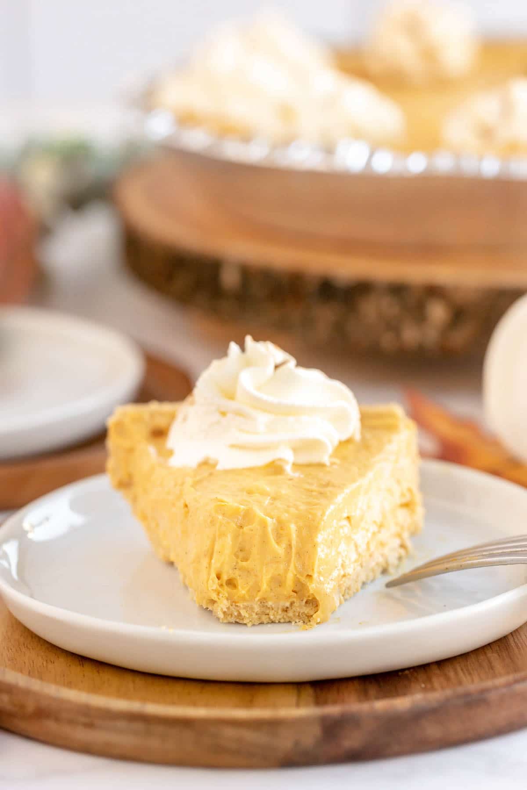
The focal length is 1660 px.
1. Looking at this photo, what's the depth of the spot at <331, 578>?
~16.9 inches
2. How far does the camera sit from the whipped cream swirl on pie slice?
~18.3 inches
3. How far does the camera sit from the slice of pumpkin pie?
~17.3 inches
